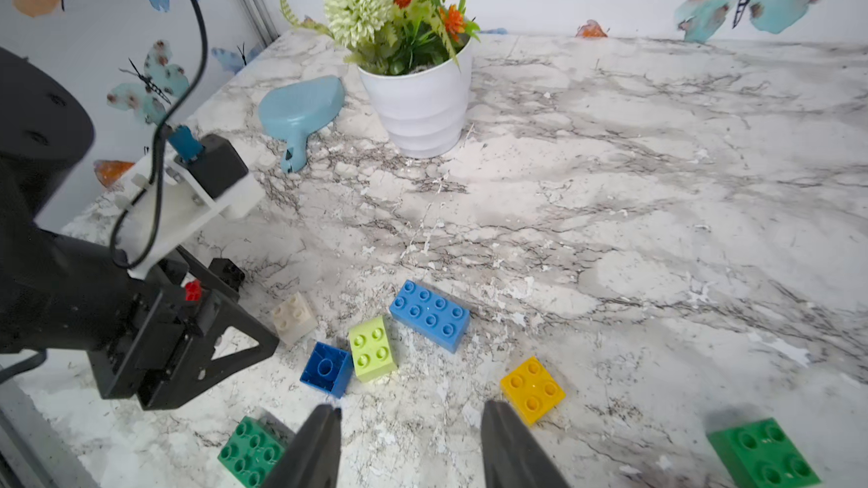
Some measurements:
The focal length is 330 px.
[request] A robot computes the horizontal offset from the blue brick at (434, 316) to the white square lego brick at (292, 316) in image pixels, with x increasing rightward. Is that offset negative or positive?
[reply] negative
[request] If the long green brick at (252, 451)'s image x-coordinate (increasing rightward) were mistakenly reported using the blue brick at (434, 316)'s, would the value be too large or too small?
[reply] too large
